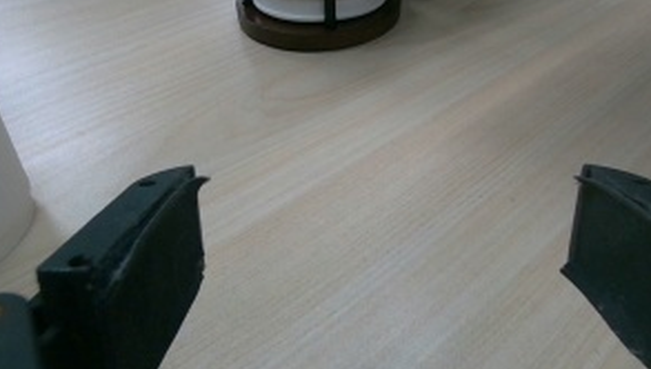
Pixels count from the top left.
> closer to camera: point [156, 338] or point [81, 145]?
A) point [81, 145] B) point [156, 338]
B
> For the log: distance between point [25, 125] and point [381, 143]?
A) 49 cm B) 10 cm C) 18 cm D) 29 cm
C
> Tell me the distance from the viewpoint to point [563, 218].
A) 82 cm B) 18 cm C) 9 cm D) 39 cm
B
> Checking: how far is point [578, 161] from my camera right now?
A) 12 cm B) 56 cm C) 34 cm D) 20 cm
D
